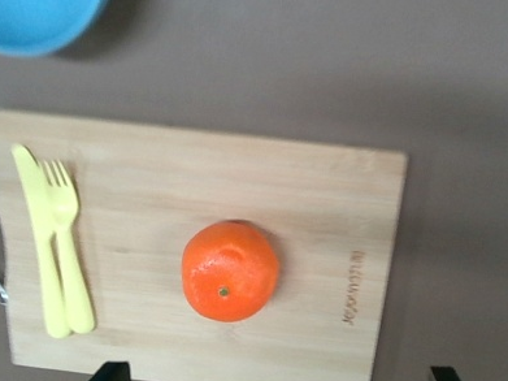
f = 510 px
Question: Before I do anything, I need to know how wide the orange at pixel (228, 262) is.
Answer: Roughly 7.0 cm.

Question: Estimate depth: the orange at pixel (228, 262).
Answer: The camera is 36.0 cm from the orange at pixel (228, 262).

